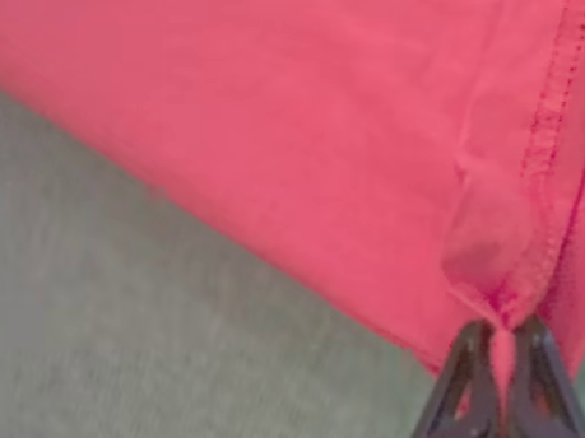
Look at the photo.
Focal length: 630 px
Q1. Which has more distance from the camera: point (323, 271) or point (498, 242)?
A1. Point (323, 271) is the more distant one.

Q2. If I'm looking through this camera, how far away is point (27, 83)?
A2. Estimated at 20.8 centimeters.

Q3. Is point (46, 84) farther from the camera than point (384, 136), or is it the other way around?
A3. Point (46, 84) is further away.

